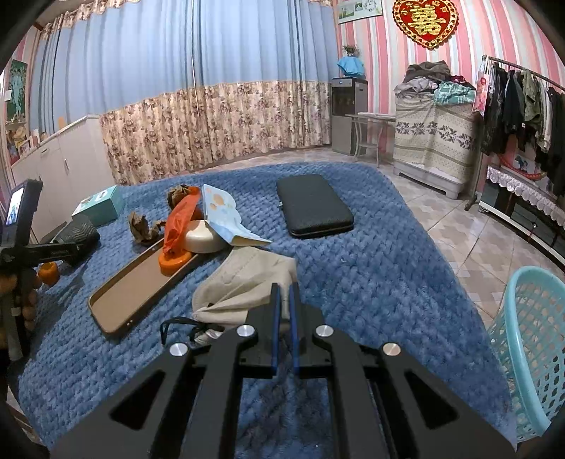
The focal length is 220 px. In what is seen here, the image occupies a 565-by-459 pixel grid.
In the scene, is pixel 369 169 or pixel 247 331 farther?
pixel 369 169

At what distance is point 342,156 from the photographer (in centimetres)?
249.5

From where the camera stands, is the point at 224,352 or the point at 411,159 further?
the point at 411,159

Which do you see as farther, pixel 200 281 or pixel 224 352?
pixel 200 281

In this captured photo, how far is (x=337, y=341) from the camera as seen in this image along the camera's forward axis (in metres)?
0.069

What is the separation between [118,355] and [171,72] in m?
2.462

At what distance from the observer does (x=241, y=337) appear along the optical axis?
0.072m

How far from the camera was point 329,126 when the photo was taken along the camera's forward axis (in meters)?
2.736

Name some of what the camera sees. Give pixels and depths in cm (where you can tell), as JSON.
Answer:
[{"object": "pink striped wall", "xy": [381, 46]}, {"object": "water dispenser", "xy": [346, 110]}, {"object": "cloth-covered chest", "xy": [434, 134], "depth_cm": 136.8}, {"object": "small table", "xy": [369, 134], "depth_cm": 229.8}, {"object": "red heart ornament", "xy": [426, 19]}, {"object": "tiled floor", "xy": [469, 226], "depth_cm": 109.8}]

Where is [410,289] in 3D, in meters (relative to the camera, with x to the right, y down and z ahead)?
(0.114, 0.053, 0.168)

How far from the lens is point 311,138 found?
9.021ft

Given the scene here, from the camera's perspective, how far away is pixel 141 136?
1748 millimetres

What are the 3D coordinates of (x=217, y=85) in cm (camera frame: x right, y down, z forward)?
(-72.1, -158.4, 189.4)

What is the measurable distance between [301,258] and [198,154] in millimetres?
2354

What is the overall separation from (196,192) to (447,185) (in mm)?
1952

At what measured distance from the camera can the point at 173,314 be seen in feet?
0.531

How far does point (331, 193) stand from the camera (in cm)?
30.1

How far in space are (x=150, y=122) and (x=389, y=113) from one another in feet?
8.835
